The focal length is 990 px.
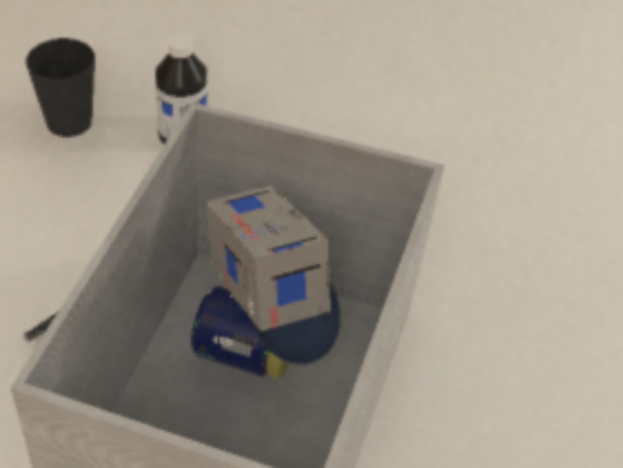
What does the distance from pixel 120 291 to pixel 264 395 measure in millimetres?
203

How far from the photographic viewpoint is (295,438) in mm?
994

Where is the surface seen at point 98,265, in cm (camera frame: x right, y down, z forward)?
(-18.6, 2.6, 85.0)

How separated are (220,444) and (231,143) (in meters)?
0.31

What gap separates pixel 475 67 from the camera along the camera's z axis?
4.757 feet

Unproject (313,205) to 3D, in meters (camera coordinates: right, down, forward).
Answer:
(0.001, -0.030, 1.046)

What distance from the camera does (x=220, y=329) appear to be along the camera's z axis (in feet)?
3.28

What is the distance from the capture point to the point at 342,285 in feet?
3.66

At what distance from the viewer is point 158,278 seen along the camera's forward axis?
1.03m

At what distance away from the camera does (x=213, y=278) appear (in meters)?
1.14

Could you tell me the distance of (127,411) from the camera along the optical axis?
99.9cm

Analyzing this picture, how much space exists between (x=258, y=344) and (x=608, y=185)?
0.55 metres

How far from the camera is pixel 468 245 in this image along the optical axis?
1207 mm

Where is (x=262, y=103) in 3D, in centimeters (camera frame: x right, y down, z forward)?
(-6.8, -17.7, 136.6)

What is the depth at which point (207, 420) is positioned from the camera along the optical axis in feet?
3.28
